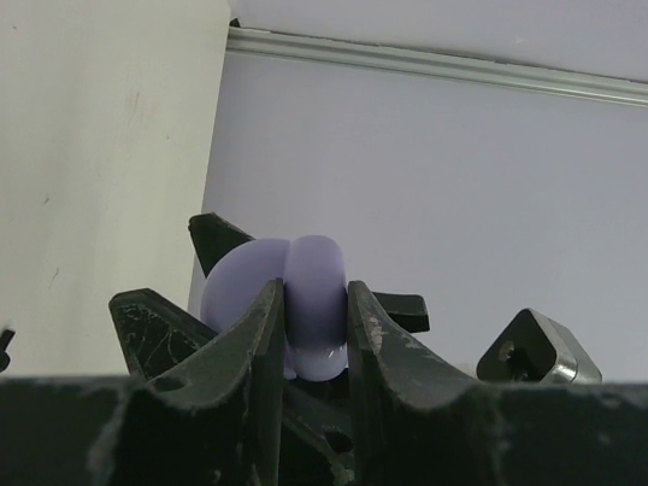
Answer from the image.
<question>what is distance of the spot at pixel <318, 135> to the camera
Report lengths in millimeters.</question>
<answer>768 mm</answer>
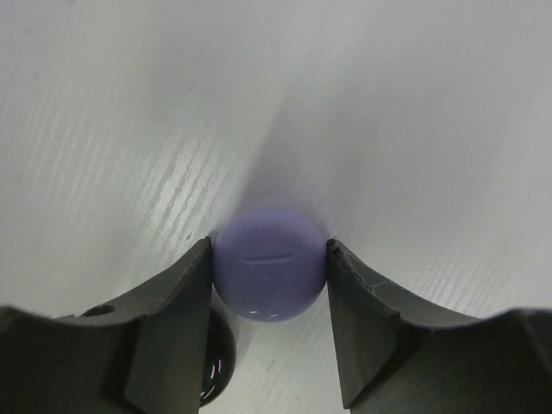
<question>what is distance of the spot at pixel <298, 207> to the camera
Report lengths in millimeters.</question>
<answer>148 mm</answer>
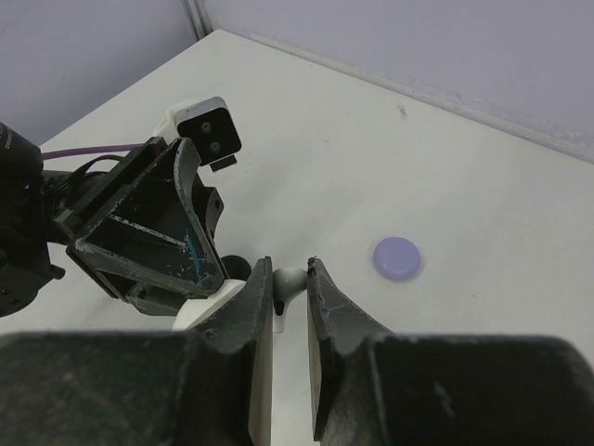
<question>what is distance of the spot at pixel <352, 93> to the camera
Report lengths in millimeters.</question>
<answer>573 mm</answer>
